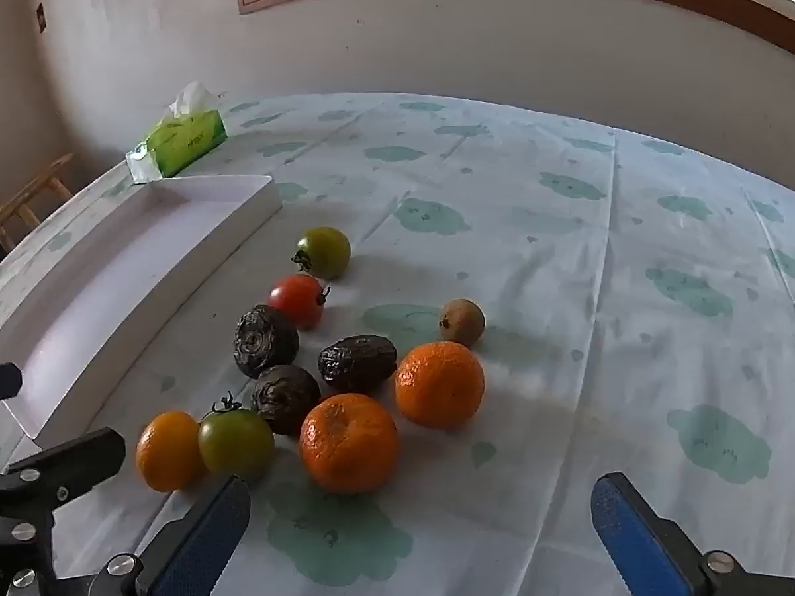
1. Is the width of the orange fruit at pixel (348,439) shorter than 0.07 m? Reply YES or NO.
YES
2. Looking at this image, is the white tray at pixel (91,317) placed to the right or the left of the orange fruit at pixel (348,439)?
Left
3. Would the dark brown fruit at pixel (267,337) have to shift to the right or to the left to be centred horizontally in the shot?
Right
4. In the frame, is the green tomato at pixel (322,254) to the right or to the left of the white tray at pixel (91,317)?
Right
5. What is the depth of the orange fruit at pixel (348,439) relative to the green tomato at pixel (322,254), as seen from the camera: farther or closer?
Closer
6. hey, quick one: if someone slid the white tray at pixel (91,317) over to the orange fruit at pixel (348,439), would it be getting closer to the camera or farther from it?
Closer
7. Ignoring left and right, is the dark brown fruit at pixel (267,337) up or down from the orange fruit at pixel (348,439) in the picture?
Up
